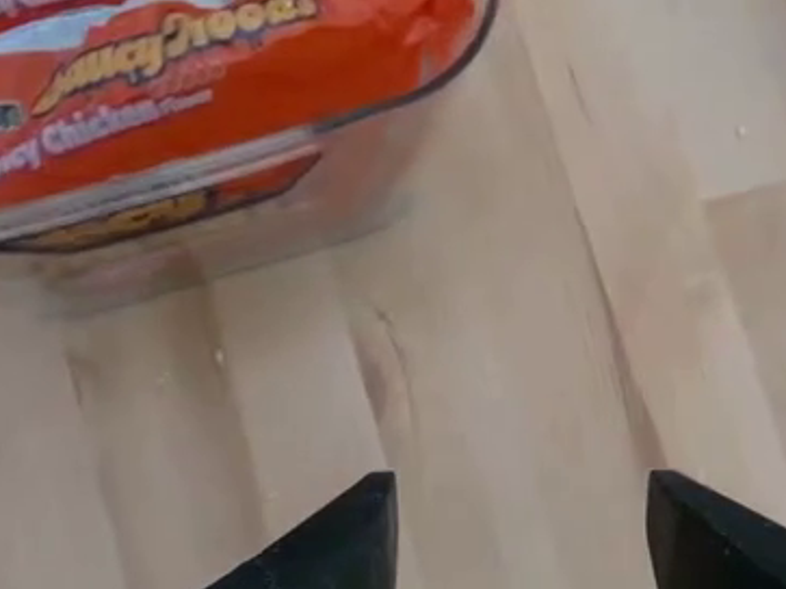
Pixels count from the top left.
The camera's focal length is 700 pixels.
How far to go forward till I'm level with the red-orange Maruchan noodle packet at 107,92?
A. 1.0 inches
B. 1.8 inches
B.
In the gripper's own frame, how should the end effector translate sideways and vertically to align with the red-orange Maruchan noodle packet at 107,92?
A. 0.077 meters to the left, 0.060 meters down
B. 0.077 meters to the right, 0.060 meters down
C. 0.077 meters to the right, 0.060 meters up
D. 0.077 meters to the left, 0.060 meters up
D.
